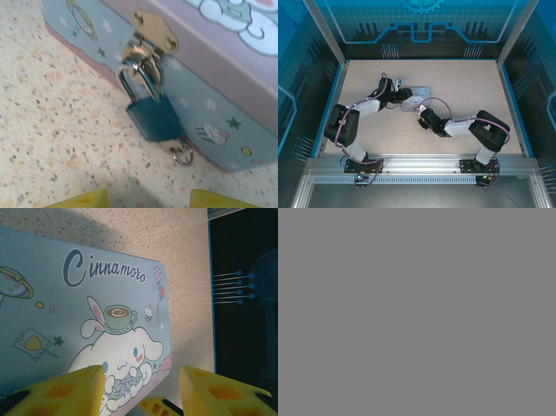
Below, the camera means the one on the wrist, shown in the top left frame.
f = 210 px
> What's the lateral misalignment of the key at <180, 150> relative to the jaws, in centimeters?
Best guess: 1.9 centimeters to the right.
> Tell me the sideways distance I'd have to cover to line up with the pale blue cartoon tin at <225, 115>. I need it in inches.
It's 1.3 inches to the right.
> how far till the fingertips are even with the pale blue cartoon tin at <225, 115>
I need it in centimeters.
Close to 1.7 centimeters.
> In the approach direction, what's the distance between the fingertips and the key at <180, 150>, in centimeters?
4.0 centimeters along the approach axis.
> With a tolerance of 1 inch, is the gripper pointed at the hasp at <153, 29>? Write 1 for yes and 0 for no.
0
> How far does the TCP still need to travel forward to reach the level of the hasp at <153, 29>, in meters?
I'd say 0.019 meters.
